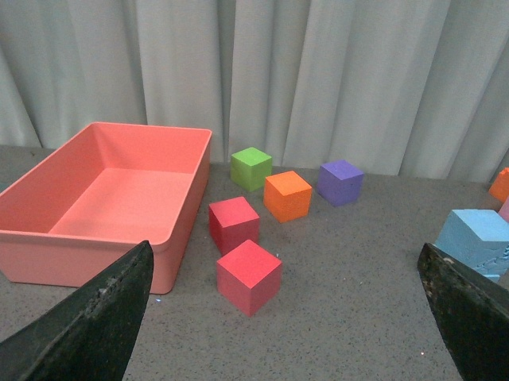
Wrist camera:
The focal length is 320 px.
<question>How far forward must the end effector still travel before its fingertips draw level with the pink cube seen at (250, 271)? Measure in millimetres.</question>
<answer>I'd say 208 mm.</answer>
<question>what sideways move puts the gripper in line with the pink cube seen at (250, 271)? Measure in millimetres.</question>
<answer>Looks like 15 mm to the left.</answer>
